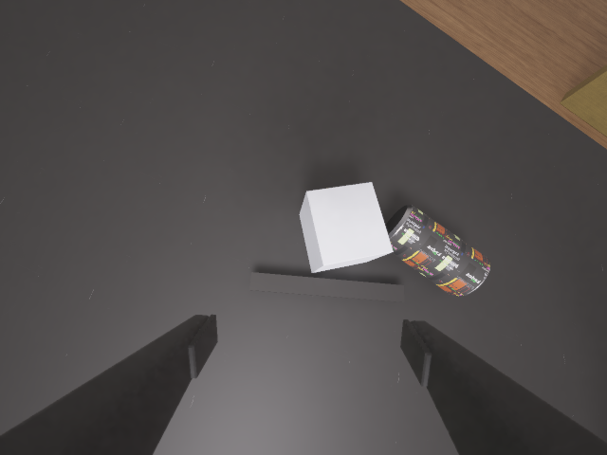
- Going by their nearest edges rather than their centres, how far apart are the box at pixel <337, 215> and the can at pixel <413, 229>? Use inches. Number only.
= 0.6
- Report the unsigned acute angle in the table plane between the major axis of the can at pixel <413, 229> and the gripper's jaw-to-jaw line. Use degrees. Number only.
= 35
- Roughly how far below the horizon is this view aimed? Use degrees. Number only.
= 72
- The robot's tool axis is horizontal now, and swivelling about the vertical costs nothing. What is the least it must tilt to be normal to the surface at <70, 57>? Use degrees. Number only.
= 90
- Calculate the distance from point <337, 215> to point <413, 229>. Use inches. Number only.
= 4.0
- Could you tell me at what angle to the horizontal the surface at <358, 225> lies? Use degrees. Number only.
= 0
